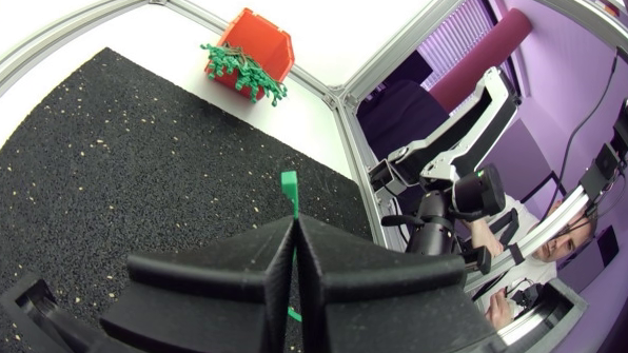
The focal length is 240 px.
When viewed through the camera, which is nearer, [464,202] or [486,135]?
[464,202]

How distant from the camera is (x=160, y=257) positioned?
39 millimetres

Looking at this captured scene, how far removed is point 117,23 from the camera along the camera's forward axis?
0.289 meters

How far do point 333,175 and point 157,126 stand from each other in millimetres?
345

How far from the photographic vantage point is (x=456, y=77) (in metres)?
1.997

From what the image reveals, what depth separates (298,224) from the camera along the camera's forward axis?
3.61 inches

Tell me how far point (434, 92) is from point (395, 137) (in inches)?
65.30

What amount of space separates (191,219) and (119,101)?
18.8 centimetres

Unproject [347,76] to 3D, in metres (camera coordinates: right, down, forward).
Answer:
(0.119, -0.342, 0.767)

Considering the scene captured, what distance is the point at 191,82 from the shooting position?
367 millimetres

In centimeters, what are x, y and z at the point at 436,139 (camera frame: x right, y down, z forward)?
(25.3, -7.0, 44.1)

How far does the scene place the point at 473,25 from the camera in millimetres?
2057

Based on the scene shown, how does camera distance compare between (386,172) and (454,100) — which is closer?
(386,172)

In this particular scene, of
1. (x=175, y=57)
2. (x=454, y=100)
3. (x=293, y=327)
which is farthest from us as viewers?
(x=454, y=100)

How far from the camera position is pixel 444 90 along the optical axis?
2108 millimetres

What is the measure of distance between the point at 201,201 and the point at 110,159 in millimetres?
119

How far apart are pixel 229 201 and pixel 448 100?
2519 mm

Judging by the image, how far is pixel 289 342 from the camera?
219mm

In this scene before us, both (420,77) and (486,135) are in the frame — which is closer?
(486,135)

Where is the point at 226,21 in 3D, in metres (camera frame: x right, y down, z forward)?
(-0.251, -0.450, 0.555)

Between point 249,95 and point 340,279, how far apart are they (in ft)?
1.580

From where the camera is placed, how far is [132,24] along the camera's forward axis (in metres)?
0.320

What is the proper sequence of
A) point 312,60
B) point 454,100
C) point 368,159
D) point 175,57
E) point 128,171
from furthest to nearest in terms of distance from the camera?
point 454,100 > point 312,60 > point 368,159 > point 175,57 > point 128,171
